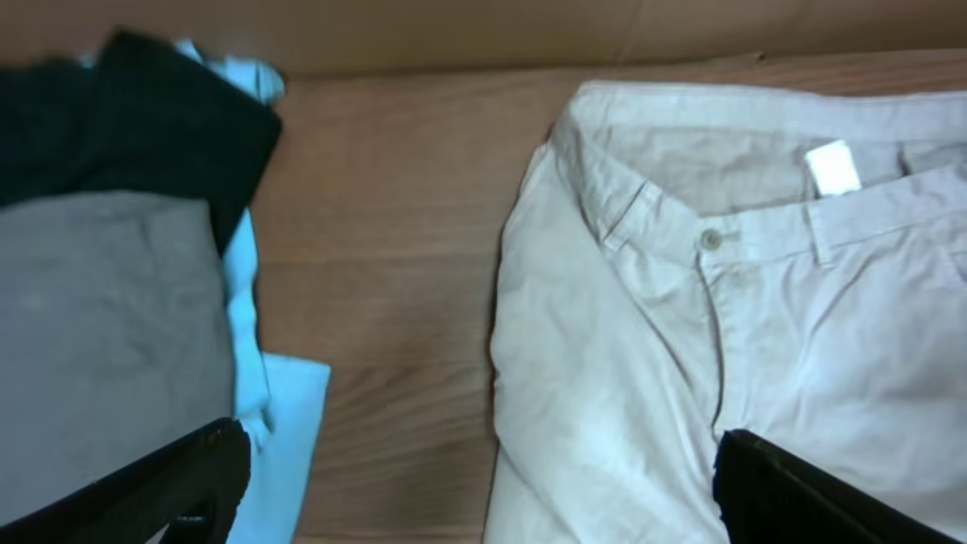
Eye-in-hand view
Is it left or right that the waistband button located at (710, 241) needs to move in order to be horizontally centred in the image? left
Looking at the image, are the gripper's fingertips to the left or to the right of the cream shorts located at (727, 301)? left
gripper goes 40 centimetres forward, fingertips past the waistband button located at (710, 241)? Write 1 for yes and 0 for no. 1
